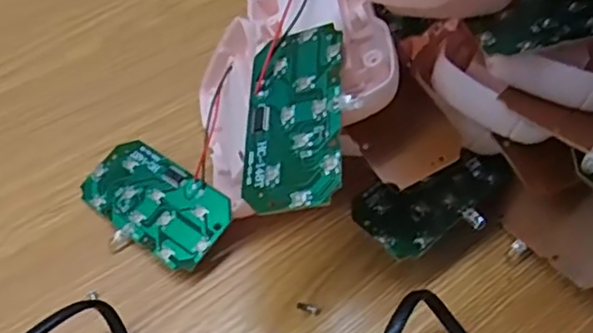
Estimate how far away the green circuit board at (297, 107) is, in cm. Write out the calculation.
Edges: (292, 34), (292, 211)
Physical span: about 6.3 cm
Apparent span = 211 - 34 = 177 px
Focal length: about 620 px
Depth = focal length * physical span / apparent span = 620 * 6.3 / 177 = 22.1 cm
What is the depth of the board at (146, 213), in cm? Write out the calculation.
Edges: (98, 163), (214, 243)
Physical span: about 6.2 cm
Apparent span = sqrt((214 - 98)^2 + (243 - 163)^2) = 141 px
Depth = focal length * physical span / apparent span = 620 * 6.2 / 141 = 27.3 cm
